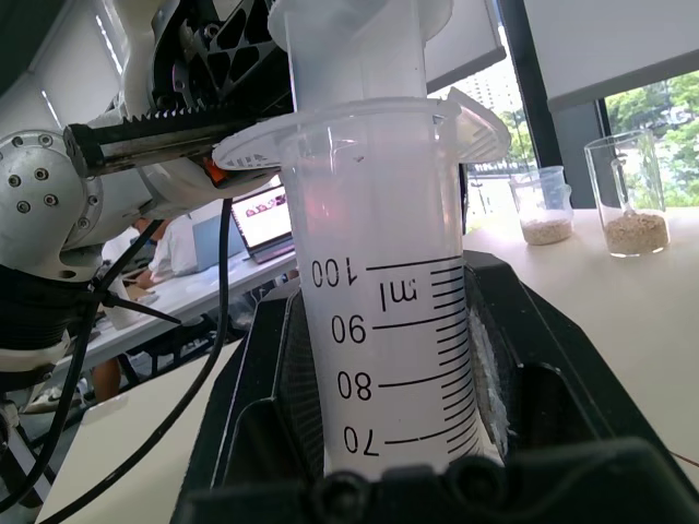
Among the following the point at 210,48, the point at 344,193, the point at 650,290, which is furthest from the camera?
the point at 650,290

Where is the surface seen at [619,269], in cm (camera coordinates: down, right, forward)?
(0.8, 29.6, 45.9)

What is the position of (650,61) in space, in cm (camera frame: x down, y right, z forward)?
(-35.2, 53.8, 75.0)

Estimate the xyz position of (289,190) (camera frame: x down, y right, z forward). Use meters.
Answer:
(-0.013, -0.010, 0.080)

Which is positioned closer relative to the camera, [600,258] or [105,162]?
[105,162]

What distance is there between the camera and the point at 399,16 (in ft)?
0.25

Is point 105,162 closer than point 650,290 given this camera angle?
Yes

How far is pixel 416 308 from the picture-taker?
73mm

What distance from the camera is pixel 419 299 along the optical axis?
0.07 meters

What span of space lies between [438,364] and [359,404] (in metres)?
0.02

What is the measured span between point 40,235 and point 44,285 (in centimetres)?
2.8

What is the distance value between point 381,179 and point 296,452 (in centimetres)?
4.5

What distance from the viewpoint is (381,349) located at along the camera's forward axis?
7.4 cm

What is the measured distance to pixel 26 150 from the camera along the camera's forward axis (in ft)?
0.59

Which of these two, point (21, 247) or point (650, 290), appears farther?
point (650, 290)

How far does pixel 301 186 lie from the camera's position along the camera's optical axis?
3.05 inches

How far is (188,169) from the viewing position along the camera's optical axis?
176 millimetres

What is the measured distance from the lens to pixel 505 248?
25.14 inches

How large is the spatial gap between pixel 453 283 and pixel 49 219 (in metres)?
0.19

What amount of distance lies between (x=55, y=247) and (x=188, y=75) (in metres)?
0.13

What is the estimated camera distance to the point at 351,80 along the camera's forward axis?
0.250 ft

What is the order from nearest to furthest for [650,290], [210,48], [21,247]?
[210,48] < [21,247] < [650,290]

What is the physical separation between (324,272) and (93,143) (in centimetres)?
5.7
